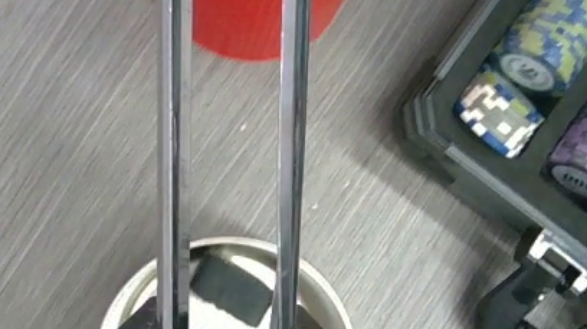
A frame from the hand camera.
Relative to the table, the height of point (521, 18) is 5.5 cm.
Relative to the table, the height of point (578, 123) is 5.5 cm.
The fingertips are 18.5 cm off the table.
